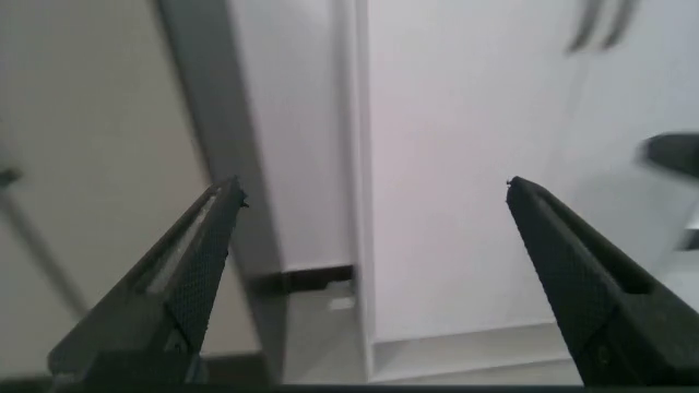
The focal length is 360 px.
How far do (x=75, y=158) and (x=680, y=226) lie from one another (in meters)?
0.849

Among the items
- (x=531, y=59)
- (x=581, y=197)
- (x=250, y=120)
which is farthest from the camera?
(x=250, y=120)

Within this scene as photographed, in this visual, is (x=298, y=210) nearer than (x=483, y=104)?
No

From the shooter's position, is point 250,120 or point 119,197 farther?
point 250,120

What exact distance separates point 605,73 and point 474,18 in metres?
0.181

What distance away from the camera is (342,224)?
83.1 cm

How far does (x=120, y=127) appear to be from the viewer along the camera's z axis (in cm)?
38.8

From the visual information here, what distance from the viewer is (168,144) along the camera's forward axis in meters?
0.404

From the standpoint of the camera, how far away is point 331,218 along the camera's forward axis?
2.694 ft

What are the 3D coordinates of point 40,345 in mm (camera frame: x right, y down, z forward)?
(-487, 228, 556)

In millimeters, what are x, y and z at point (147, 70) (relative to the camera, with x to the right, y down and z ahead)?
(-206, -135, 362)

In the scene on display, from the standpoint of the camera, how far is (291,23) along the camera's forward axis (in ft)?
1.942

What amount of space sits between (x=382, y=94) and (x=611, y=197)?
1.275 feet

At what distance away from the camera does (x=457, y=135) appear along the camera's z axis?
1.411ft

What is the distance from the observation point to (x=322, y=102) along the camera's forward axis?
670 mm

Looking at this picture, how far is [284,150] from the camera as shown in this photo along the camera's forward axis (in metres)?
0.711

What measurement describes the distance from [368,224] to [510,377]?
51.5cm

